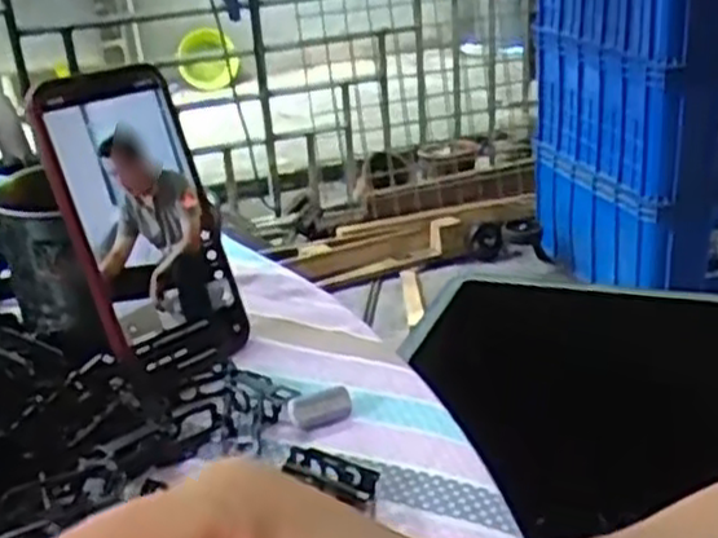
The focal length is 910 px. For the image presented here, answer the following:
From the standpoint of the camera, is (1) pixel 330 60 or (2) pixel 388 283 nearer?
(2) pixel 388 283

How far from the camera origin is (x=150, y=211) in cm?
48.1

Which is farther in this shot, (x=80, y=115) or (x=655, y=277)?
(x=655, y=277)

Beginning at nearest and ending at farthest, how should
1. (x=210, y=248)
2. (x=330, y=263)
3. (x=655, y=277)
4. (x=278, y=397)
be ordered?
(x=278, y=397)
(x=210, y=248)
(x=655, y=277)
(x=330, y=263)

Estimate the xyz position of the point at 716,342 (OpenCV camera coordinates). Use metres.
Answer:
(0.348, 0.071, 0.868)

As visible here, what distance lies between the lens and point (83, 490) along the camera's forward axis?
36.8cm

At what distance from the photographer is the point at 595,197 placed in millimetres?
2309

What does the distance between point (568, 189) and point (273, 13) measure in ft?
3.520

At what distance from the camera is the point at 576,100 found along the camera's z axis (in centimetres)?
237.9

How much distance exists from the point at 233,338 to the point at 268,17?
249.1cm

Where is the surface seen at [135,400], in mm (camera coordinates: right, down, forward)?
(-109, 64, 446)

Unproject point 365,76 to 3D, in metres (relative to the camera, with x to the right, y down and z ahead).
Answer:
(0.021, -0.617, 2.914)

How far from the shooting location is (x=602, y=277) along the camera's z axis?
248.8 centimetres

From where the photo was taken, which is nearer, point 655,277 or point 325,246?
point 655,277

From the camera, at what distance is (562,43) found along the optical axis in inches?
91.90

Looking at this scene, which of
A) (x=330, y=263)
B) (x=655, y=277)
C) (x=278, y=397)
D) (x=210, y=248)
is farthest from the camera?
(x=330, y=263)

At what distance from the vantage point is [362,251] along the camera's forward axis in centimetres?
259.5

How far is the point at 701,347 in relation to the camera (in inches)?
34.38

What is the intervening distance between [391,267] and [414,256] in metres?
0.074

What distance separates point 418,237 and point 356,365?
2.155 meters

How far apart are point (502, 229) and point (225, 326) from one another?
6.768 feet

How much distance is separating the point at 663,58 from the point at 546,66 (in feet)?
1.597

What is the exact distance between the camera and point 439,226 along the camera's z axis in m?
2.632
